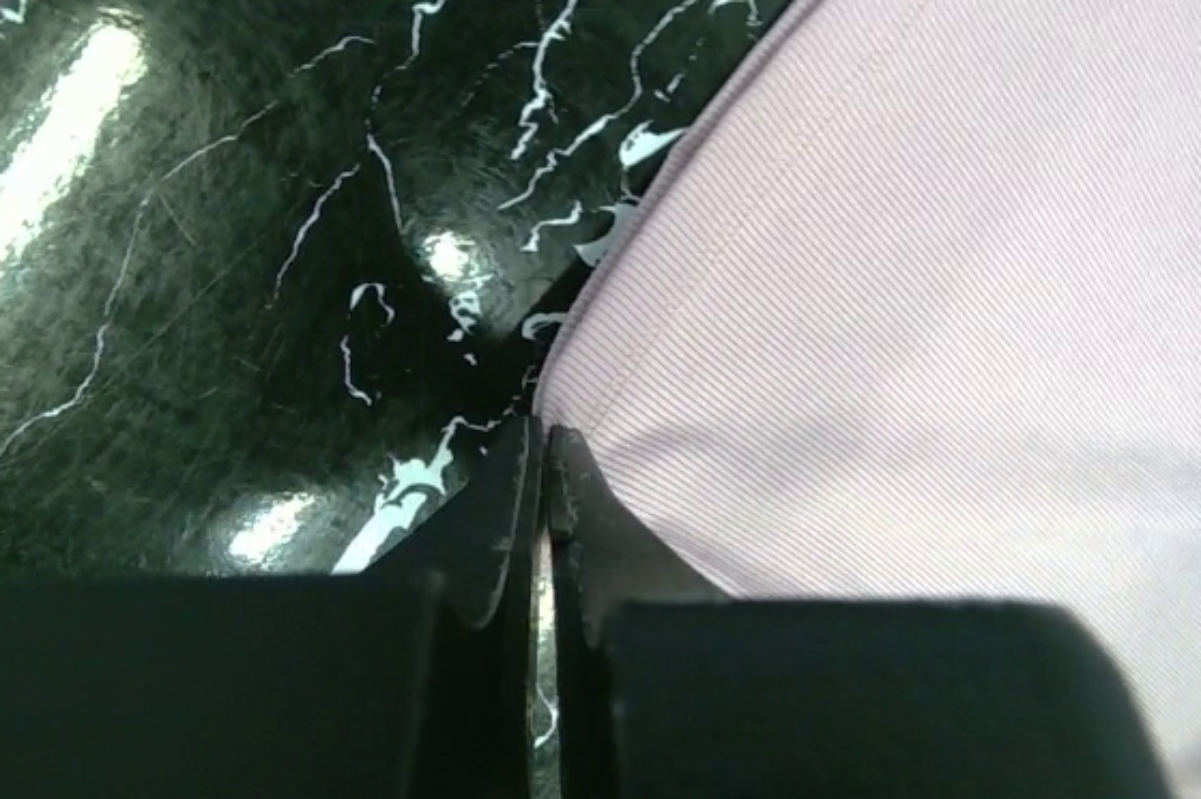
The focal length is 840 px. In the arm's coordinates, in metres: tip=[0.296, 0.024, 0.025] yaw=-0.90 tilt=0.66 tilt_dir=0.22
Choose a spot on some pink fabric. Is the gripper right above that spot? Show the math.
Pink fabric: pixel (907, 340)
Where the gripper would land: (522, 414)
Gap right in the image ≈ 0.091 m
Gap up in the image ≈ 0.008 m
Image right, in the arm's axes = (cos(yaw), sin(yaw)) = (cos(-0.90), sin(-0.90)) = (0.622, -0.783)
Image up, in the arm's axes = (-sin(yaw), cos(yaw)) = (0.783, 0.622)
Move = gap right × image right + gap up × image up = 0.091 × (0.622, -0.783) + 0.008 × (0.783, 0.622) = (0.063, -0.066) m
Goal = tip + move = (0.296, 0.024) + (0.063, -0.066) = (0.359, -0.042) m
Distance to move = √(0.063² + (-0.066)²) = 0.091 m
Lined up (within 0.02 m)? 0.091 ≥ 0.02, so no
